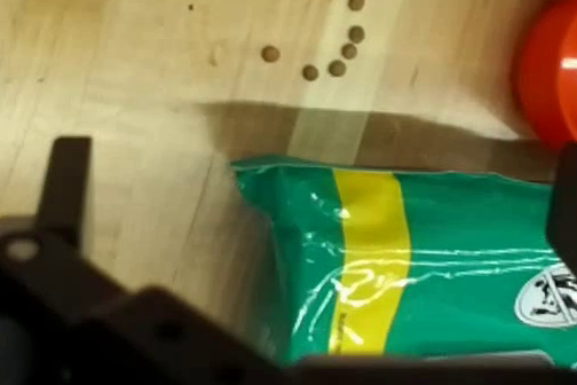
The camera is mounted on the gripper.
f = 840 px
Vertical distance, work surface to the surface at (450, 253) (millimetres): 49
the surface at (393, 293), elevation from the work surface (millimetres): 51
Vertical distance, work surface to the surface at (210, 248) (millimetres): 0
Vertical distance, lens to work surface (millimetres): 294
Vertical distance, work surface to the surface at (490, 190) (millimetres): 39
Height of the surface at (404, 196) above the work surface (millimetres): 40
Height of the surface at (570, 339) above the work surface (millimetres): 43
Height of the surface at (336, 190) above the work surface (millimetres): 41
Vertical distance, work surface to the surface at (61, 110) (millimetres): 0
